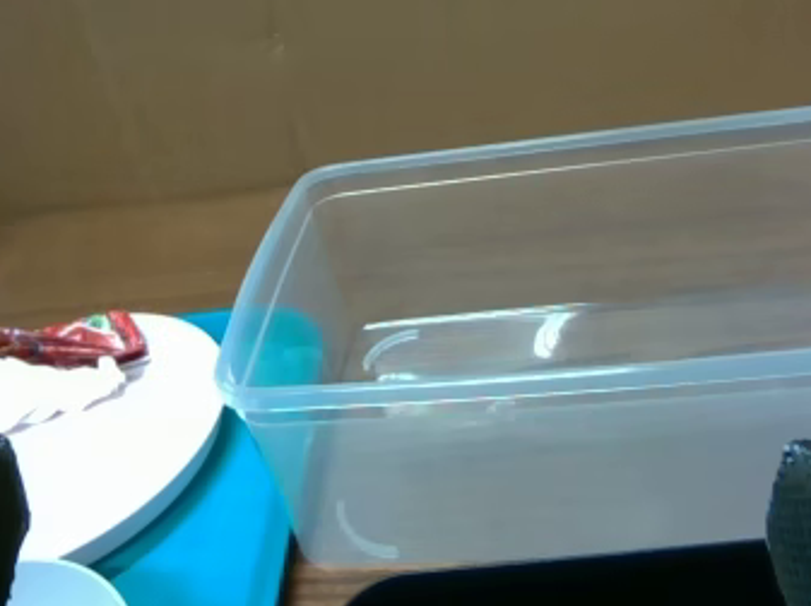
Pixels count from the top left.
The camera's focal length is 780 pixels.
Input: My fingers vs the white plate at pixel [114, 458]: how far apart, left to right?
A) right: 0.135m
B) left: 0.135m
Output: B
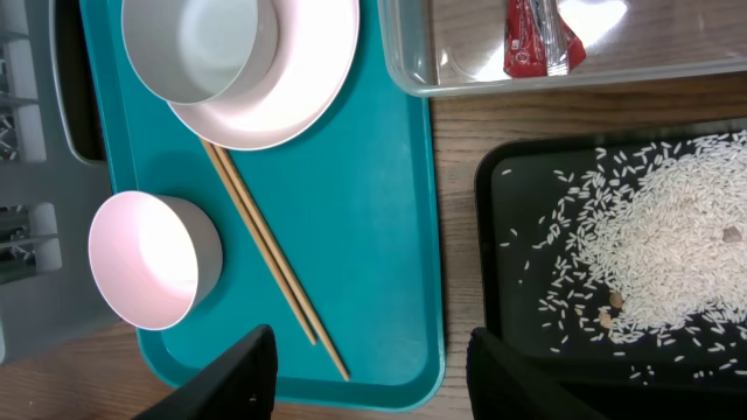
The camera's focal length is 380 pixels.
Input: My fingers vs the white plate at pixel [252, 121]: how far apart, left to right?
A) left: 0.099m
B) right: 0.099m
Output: A
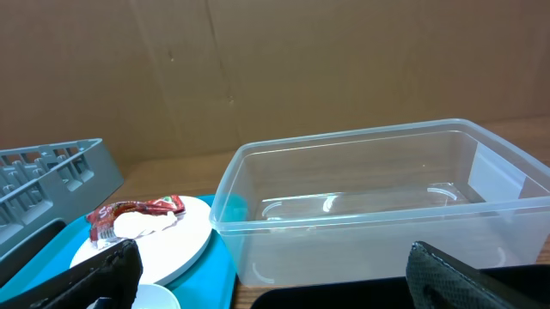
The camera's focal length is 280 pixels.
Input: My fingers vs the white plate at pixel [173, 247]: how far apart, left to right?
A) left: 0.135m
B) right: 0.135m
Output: A
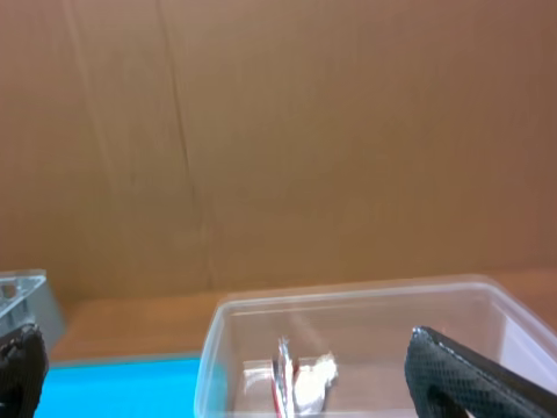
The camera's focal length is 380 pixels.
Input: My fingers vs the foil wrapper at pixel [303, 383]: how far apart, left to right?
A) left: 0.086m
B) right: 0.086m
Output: B
